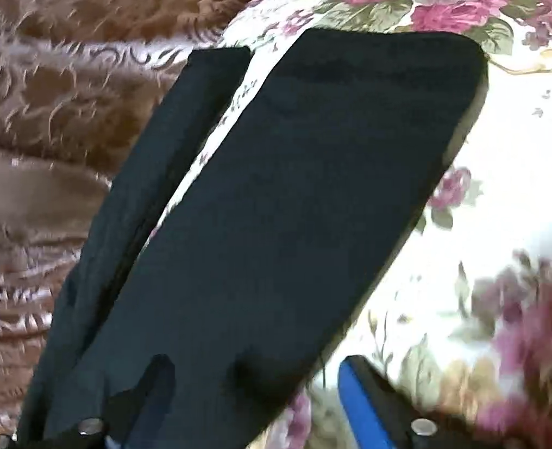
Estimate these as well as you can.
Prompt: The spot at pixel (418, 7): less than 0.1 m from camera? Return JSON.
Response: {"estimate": false}

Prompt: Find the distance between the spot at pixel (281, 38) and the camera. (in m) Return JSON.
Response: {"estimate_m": 0.261}

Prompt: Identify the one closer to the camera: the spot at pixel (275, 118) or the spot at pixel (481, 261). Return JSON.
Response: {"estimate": "spot at pixel (481, 261)"}

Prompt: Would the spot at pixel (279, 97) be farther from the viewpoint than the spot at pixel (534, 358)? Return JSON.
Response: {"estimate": true}

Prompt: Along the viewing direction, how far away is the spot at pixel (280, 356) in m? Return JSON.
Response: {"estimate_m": 0.128}

